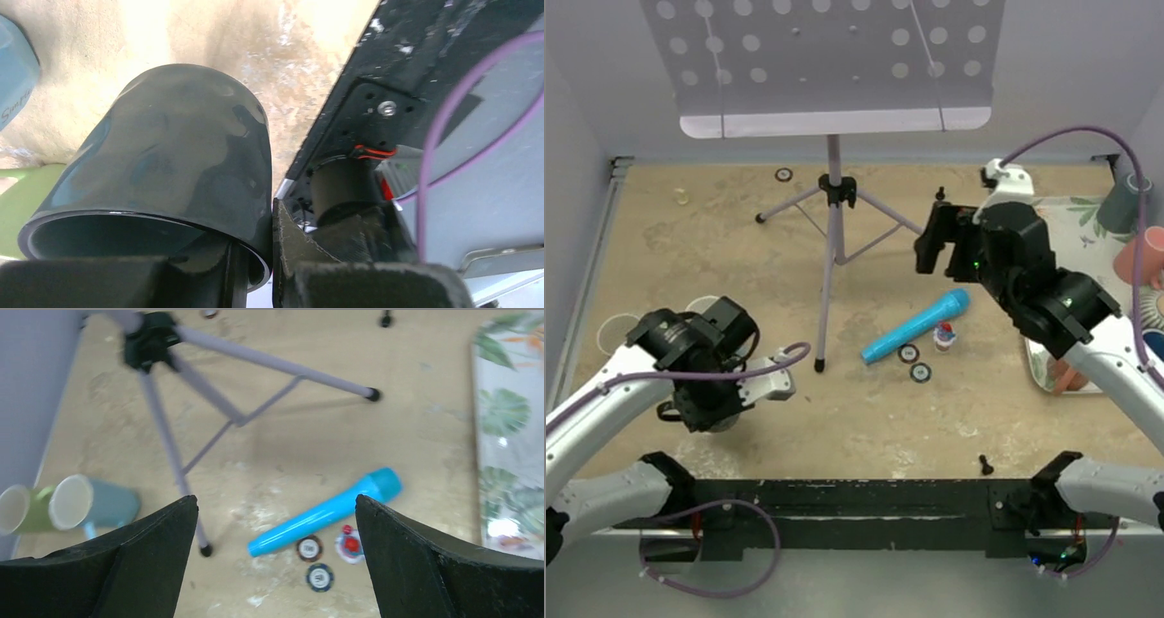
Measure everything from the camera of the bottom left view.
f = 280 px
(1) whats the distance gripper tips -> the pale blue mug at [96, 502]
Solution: Approx. 38.0 centimetres.
